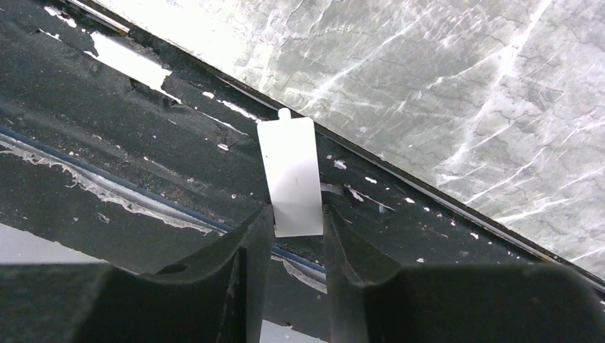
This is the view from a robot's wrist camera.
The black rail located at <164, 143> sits 13.7cm from the camera.
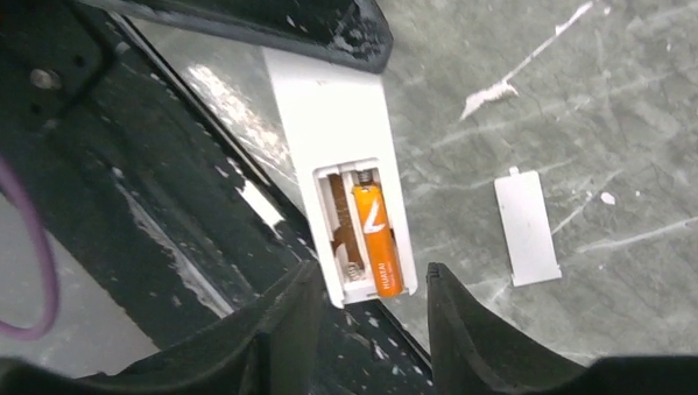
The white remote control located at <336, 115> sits 16.6cm from the camera.
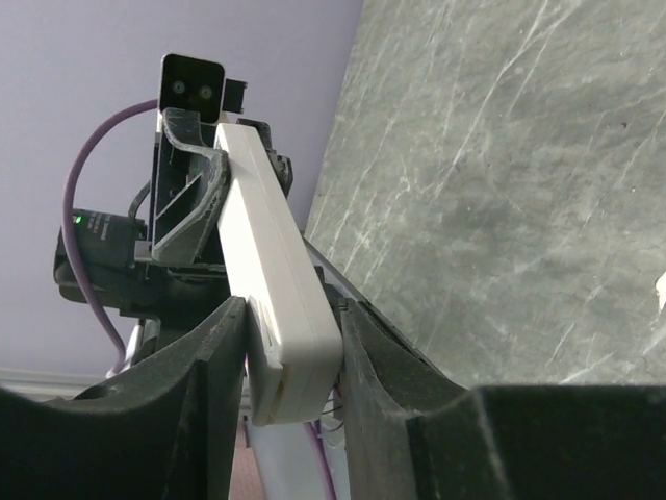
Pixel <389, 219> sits 44.4cm from the camera.
